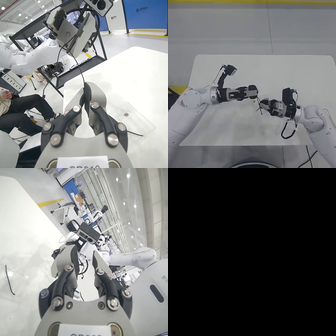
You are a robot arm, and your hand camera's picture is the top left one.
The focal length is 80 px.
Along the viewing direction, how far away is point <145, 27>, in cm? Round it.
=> 170 centimeters.
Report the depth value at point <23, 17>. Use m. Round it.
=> 3.64 meters.
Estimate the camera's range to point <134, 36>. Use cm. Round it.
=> 201 centimeters.
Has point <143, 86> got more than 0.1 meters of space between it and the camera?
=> Yes.
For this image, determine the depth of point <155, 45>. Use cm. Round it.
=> 136 centimeters.
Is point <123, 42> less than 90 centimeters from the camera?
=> No.
